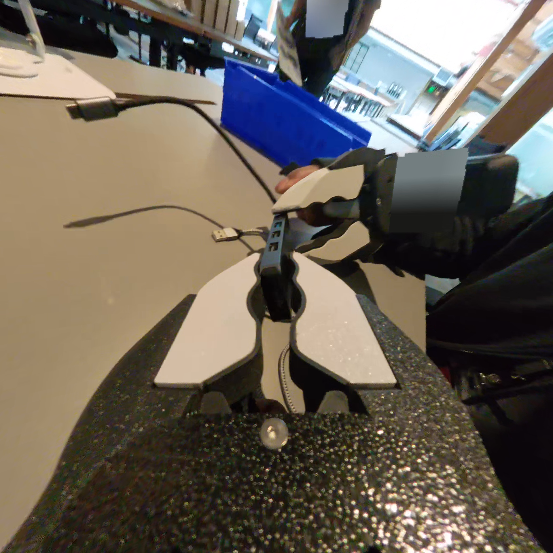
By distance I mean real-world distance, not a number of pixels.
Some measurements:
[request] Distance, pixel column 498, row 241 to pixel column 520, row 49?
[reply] 701.9 cm
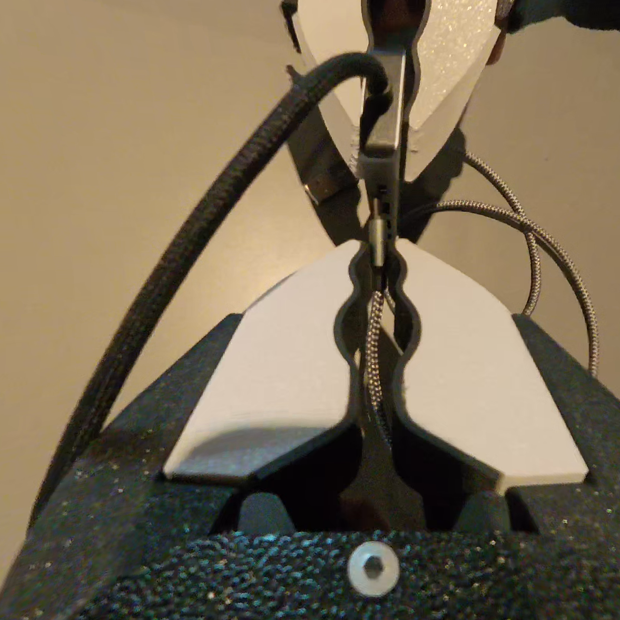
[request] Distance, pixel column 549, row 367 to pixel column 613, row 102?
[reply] 25.6 cm
